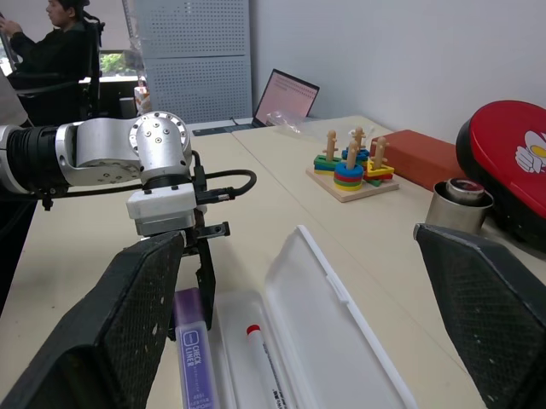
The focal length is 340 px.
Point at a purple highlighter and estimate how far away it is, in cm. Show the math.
Pixel: (200, 395)
Endpoints: (178, 351), (209, 348)
Span in pixels = √((209 - 178)² + (351 - 348)²) = 31 px
True span ≈ 2.5 cm
Distance = focal length · true span / span in pixels = 340 · 2.5 / 31 = 27.4 cm
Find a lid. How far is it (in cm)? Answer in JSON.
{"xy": [308, 285], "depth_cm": 29.9}
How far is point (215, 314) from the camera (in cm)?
34.7
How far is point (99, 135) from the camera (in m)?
0.300
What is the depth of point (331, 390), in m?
0.251
